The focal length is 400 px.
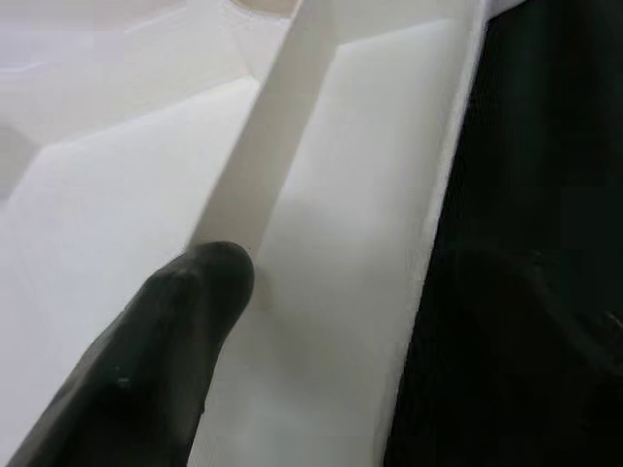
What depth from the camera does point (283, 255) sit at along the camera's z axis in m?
0.124

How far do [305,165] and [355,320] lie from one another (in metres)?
0.064

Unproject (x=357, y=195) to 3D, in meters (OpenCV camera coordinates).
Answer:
(0.014, -0.012, 0.128)

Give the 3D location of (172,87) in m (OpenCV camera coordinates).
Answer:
(-0.072, -0.073, 0.197)

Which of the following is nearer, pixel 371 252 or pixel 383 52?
pixel 371 252

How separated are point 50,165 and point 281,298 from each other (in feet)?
0.628

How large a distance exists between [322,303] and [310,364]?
18 millimetres

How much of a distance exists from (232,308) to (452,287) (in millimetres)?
49

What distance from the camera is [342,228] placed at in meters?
0.123

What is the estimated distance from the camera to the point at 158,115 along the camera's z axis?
0.207 metres

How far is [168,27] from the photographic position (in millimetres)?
175

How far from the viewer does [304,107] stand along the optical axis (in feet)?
0.497

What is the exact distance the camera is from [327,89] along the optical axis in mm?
159

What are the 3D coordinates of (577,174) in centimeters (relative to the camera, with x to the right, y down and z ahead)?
(7.0, -1.5, 10.6)

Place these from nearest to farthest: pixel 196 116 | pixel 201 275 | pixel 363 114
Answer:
pixel 201 275, pixel 363 114, pixel 196 116

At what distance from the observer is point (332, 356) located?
0.098 meters

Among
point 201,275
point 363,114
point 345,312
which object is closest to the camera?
point 201,275

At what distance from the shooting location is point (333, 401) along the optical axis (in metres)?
0.091

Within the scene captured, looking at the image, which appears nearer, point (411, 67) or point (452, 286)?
point (452, 286)

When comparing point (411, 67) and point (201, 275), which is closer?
point (201, 275)

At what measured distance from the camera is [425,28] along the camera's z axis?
0.533 ft

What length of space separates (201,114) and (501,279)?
16.4 cm
